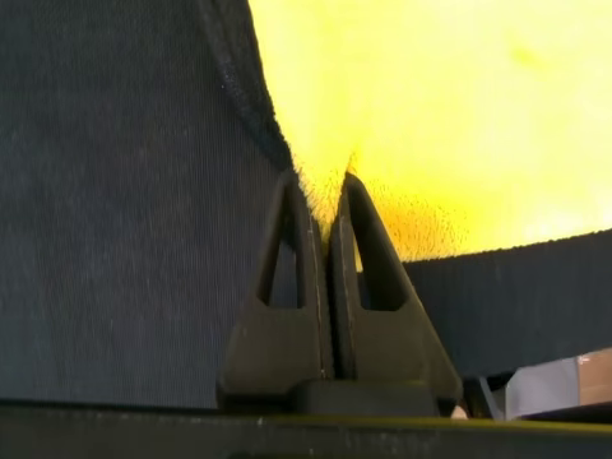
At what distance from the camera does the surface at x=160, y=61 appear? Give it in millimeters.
Around 179mm
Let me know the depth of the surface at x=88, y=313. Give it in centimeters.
Around 18.6cm
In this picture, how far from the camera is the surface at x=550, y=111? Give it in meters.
Around 0.189m
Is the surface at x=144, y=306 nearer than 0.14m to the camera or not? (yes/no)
No
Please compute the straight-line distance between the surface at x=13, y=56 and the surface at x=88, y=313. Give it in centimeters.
Around 11.9cm
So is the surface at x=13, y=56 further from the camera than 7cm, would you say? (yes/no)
Yes
